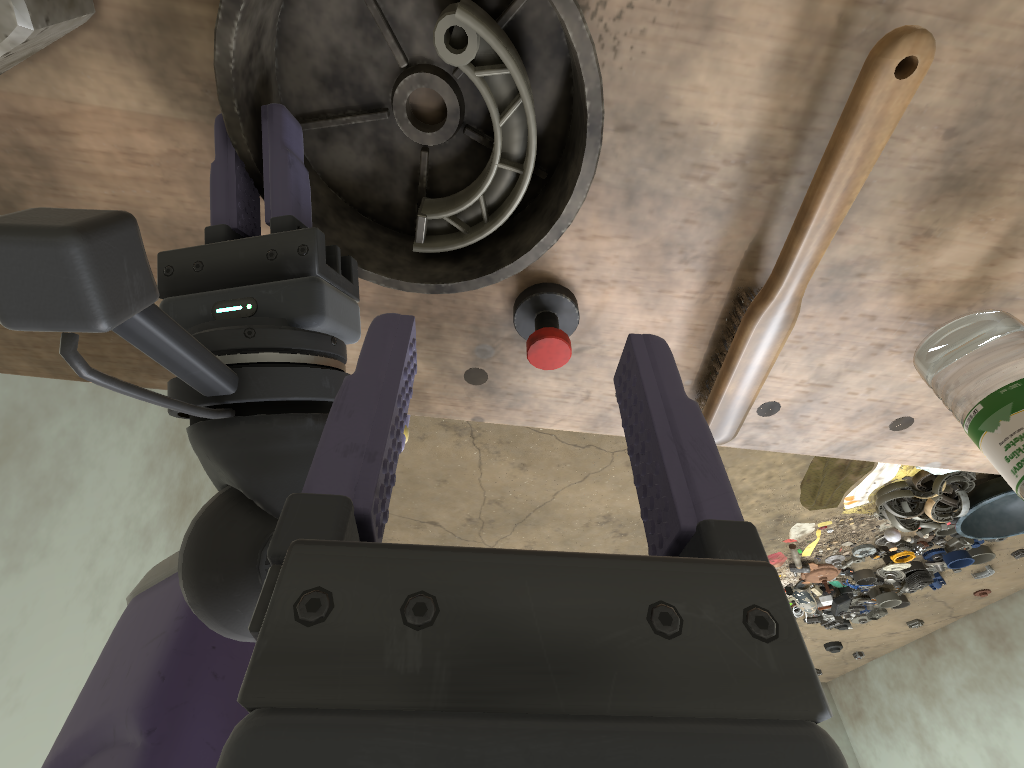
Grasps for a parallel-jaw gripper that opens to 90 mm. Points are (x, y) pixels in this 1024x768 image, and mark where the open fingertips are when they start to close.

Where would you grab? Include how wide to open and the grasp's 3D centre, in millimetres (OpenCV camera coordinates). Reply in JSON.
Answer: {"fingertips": [[509, 324], [583, 318]], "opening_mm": 48, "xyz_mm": [22, -41, 324]}

